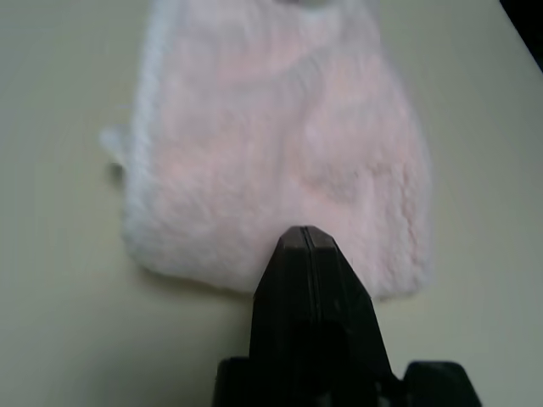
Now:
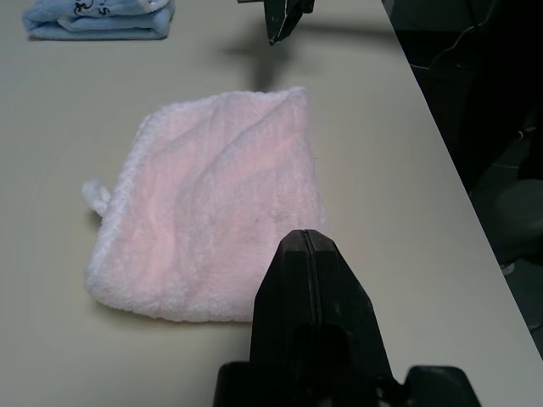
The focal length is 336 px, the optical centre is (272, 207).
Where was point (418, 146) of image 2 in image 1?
[508, 80]
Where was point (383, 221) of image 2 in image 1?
[483, 174]
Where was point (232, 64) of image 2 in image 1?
out of view
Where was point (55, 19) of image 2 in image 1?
out of view
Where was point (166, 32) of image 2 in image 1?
out of view
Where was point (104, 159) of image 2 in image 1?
[121, 98]
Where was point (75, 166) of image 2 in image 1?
[85, 107]
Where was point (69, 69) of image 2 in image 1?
out of view
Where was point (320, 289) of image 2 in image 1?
on the gripper
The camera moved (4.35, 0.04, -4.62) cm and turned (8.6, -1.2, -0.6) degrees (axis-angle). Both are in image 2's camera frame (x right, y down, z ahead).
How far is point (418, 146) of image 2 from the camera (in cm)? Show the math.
In image 1: (508, 80)
Lens distortion: small
With the camera's turn undone = (508, 80) rotated by (-8.6, 1.2, 0.6) degrees = (509, 136)
Parallax in x = 509 - 418 = 91 px
Pixels from centre = 509 - 272 = 237 px
Depth = (focal length × move right - pixels from centre × move ahead) / parallax = (336 × 4.35 - 237 × (-4.62)) / 91 = (1461.6 - (-1094.94)) / 91 = 2556.54 / 91 = 28.1 cm
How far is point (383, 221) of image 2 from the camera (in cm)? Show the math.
In image 1: (483, 174)
Lens distortion: small
With the camera's turn undone = (483, 174) rotated by (-8.6, 1.2, 0.6) degrees = (492, 227)
Parallax in x = 492 - 383 = 109 px
Pixels from centre = 492 - 272 = 220 px
Depth = (focal length × move right - pixels from centre × move ahead) / parallax = (336 × 4.35 - 220 × (-4.62)) / 109 = (1461.6 - (-1016.4)) / 109 = 2478 / 109 = 22.7 cm
